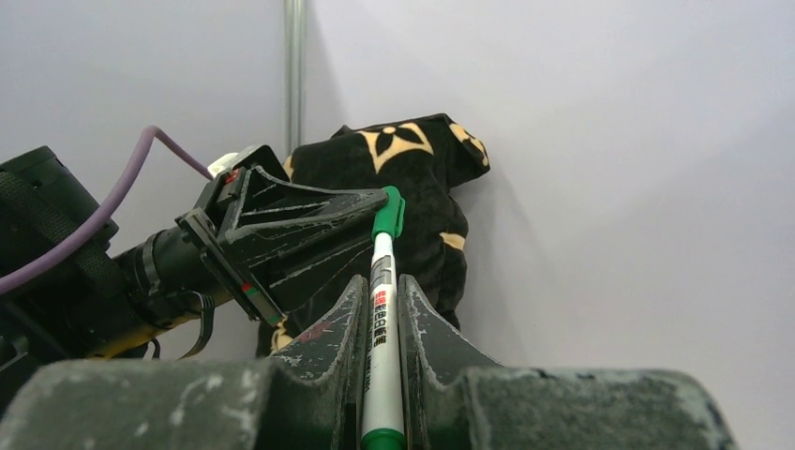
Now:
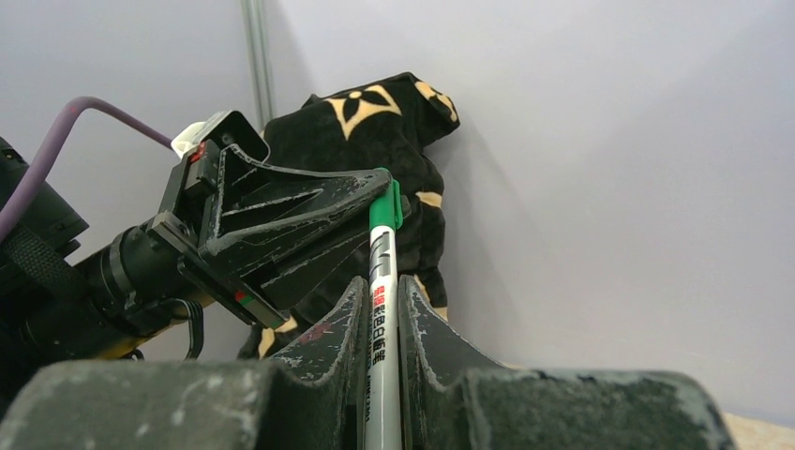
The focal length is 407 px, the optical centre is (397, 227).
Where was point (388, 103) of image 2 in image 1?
[421, 141]
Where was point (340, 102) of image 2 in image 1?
[373, 136]
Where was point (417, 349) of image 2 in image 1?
on the gripper
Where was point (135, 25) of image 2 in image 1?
[183, 44]
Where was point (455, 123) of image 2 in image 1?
[485, 167]
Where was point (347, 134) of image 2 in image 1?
[377, 168]
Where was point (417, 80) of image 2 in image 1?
[452, 122]
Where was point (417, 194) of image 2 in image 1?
[441, 235]
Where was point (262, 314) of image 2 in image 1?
moved
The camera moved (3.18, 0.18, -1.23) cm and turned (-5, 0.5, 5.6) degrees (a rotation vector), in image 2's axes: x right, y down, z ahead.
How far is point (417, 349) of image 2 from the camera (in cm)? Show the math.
Match in image 1: it moves with the camera, so can't triangulate
Depth by eye: about 8.1 cm
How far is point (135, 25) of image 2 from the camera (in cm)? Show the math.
Match in image 1: (183, 44)
Lens distortion: small
With the camera's turn undone = (183, 44) rotated by (5, -0.5, -5.6) degrees = (150, 22)
Disparity in x = 150 - 135 = 15 px
Pixels from centre = 150 - 397 = -247 px
Depth = (focal length * move right - pixels from centre * move ahead) / disparity = (407 * 3.18 - (-247) * (-1.23)) / 15 = (1294.26 - 303.81) / 15 = 990.45 / 15 = 66.0 cm
